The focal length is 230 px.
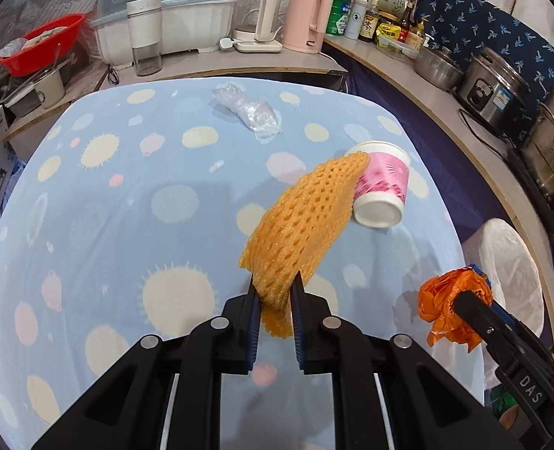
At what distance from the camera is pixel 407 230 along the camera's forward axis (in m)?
0.25

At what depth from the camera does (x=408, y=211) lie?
0.26m

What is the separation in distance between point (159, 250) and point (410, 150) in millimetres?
398

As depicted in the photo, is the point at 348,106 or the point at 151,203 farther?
the point at 348,106

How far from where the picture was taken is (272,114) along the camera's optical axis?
0.943ft

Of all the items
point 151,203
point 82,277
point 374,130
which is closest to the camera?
point 82,277

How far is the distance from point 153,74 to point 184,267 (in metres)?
0.51

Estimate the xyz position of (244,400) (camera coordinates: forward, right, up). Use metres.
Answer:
(0.137, -0.024, -0.132)

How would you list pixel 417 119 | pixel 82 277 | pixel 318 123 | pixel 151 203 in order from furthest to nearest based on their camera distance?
pixel 417 119
pixel 318 123
pixel 151 203
pixel 82 277

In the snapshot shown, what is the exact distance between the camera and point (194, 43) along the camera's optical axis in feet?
1.52

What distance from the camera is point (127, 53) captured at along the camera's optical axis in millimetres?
379

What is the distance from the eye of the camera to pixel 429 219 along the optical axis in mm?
266

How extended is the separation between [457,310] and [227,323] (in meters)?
0.15

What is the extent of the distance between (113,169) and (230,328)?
25.0 cm

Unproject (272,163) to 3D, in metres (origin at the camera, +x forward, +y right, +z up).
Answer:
(0.259, -0.005, 0.069)

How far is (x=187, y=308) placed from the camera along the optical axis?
0.547 ft

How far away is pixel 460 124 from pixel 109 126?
0.74 meters

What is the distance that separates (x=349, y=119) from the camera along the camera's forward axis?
0.34 meters

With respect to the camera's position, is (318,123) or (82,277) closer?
(82,277)

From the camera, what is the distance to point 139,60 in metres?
0.38

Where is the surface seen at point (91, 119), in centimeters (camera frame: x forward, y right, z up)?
(26.1, -30.5, 17.0)

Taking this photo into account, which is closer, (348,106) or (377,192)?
(377,192)

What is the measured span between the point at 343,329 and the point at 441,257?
0.811 feet
